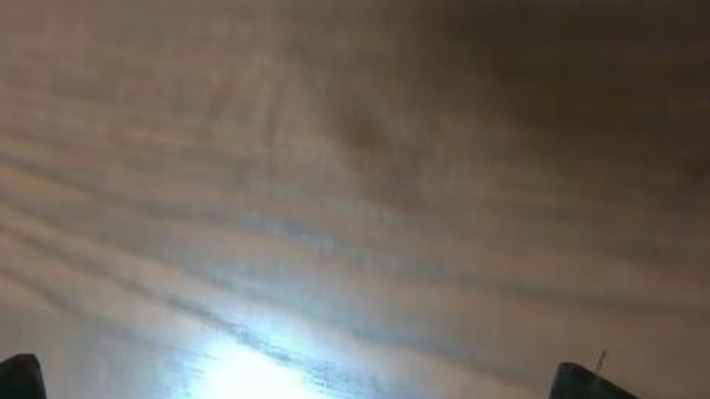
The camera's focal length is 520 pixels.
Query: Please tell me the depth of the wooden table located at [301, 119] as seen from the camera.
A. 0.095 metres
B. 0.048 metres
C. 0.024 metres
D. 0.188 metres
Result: D.
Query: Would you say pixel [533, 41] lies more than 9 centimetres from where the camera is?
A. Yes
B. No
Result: A.
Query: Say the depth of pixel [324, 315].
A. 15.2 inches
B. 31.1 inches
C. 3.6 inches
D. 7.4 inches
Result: D.
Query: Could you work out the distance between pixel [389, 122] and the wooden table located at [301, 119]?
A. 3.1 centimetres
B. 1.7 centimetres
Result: A.
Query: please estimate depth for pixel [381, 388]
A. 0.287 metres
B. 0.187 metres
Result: B.
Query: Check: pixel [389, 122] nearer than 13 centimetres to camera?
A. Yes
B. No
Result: B.
